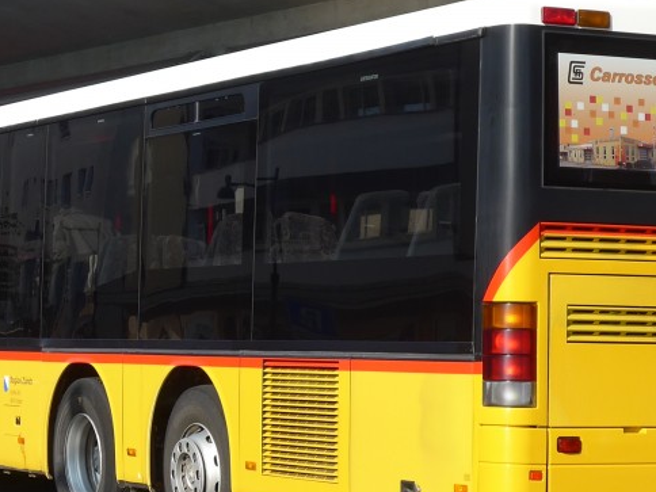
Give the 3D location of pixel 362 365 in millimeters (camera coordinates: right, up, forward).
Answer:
(183, -636, 10127)

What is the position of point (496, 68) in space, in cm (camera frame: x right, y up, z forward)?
(84, 88, 945)

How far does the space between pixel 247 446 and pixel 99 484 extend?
2024mm

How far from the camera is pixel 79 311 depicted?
1307 cm

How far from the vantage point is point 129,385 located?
1240 centimetres

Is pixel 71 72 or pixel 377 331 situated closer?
pixel 377 331

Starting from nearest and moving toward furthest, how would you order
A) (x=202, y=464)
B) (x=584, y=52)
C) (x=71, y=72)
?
1. (x=584, y=52)
2. (x=202, y=464)
3. (x=71, y=72)

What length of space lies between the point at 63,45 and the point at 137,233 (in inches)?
443

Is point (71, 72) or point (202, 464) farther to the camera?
point (71, 72)

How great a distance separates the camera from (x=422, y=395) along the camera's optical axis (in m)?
9.72

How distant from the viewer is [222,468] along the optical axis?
11.4 metres

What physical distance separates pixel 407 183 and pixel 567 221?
921 mm

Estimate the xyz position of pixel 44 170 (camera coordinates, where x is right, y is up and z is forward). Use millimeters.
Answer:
(-2075, 554, 13761)

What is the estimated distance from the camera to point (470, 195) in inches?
374

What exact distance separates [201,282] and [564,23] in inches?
124

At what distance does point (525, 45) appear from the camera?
9.42 m

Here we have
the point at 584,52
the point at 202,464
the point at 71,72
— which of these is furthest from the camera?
the point at 71,72

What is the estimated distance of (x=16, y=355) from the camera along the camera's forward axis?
45.6 ft

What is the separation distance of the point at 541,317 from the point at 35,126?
570cm

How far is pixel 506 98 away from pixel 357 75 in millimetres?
1205

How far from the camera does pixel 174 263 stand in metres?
11.9

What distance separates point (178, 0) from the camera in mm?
20576
